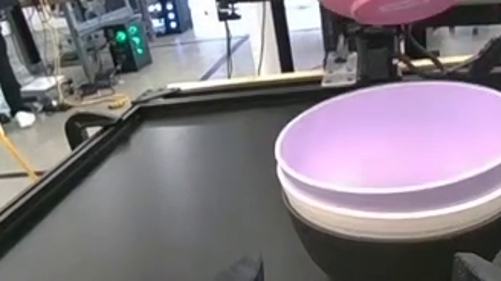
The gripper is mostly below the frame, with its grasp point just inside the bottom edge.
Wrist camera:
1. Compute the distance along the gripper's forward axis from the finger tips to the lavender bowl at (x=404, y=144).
Around 24.0 cm.
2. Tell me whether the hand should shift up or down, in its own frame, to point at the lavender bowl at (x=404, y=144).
Down.
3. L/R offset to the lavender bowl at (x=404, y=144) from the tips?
Right 5.1 cm.
